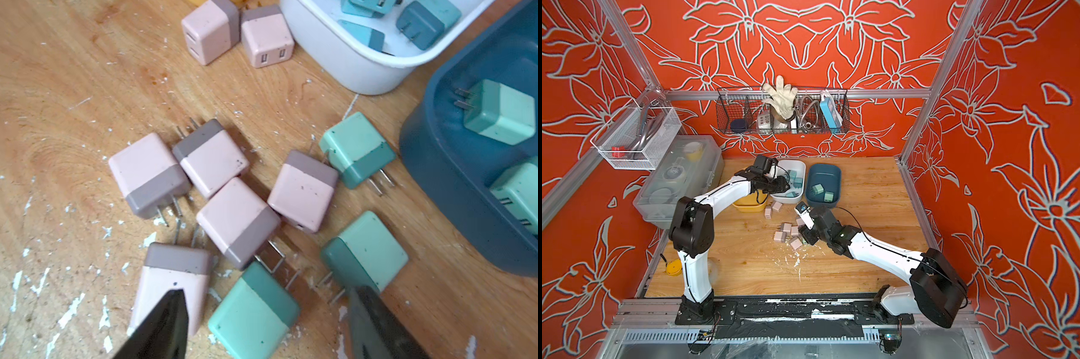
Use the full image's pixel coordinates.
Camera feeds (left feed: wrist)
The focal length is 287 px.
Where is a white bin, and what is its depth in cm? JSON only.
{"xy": [333, 36], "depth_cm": 22.7}
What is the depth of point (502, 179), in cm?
23.1
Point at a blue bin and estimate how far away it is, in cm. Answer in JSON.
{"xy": [443, 164], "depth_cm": 18.9}
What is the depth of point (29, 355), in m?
0.179
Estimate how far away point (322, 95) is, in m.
0.270
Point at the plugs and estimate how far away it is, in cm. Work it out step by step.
Location: (235, 219)
Edge pixels: (211, 199), (261, 245)
Span in the image = √((261 - 211)² + (245 - 199)²) = 68 px
Physical span ≈ 4.5 cm
Depth = focal length · physical span / span in the image = 287 · 4.5 / 68 = 19.0 cm
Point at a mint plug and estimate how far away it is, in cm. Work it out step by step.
Location: (252, 317)
Edge pixels: (225, 296), (282, 339)
Span in the image = √((282 - 225)² + (339 - 296)²) = 71 px
Physical span ≈ 4.1 cm
Depth = focal length · physical span / span in the image = 287 · 4.1 / 71 = 16.6 cm
